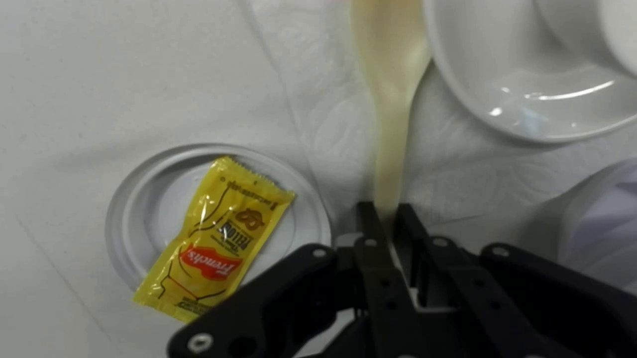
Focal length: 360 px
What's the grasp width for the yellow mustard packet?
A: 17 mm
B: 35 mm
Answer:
B: 35 mm
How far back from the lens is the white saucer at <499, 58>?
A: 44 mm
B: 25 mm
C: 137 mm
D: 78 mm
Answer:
C: 137 mm
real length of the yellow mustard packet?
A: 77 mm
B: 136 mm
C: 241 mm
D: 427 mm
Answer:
A: 77 mm
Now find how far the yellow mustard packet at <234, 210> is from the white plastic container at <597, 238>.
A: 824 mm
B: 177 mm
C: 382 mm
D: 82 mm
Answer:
B: 177 mm
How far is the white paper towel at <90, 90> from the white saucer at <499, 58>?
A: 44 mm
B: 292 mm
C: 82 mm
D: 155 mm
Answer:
D: 155 mm
